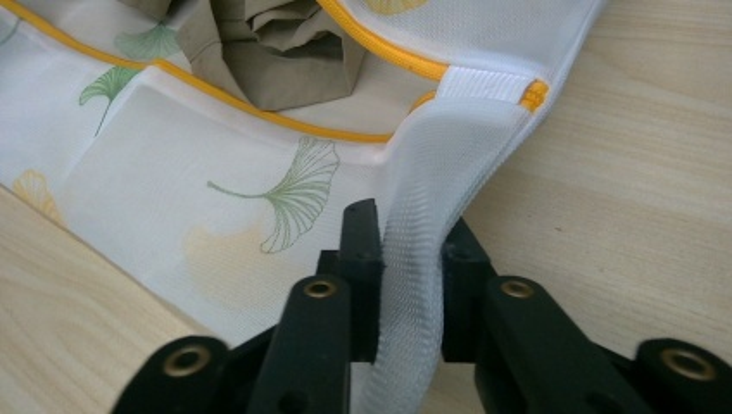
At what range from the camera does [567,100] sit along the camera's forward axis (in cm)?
14.4

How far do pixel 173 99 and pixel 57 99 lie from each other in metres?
0.087

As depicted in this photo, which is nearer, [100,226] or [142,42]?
[100,226]

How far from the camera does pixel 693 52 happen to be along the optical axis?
142 mm

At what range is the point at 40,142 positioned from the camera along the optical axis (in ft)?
0.673

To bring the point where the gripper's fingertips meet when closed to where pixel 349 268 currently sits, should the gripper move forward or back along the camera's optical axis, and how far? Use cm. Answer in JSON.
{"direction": "back", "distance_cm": 3.9}

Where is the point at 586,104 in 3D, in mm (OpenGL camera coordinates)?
(84, 39, -142)

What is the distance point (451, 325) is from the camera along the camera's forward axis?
0.075m

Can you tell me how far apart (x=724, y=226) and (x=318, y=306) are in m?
0.130

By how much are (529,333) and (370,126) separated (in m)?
0.116

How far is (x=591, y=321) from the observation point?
0.367ft

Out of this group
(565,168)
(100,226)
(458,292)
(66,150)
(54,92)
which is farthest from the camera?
(54,92)

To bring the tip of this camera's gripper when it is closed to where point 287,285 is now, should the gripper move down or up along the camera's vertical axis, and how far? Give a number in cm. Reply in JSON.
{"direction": "down", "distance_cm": 2.2}

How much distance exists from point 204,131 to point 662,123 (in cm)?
18.8

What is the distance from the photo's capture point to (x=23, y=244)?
0.177m

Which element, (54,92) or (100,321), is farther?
(54,92)

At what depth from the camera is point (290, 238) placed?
14.5cm

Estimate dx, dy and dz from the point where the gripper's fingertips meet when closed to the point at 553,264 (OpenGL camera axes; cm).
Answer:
(5.2, -1.2, -0.9)

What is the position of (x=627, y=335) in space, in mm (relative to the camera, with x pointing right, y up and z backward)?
(76, -38, -108)

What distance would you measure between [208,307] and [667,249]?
0.516 ft

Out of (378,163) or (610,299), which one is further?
(378,163)

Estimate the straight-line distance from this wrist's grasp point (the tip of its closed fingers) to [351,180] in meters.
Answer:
0.043

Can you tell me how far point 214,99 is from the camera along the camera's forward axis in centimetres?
18.5

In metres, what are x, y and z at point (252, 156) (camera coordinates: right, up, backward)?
(-0.050, 0.022, -0.166)

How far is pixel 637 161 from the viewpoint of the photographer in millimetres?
129

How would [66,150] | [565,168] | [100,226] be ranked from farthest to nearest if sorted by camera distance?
[66,150]
[100,226]
[565,168]

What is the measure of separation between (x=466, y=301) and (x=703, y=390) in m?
0.035
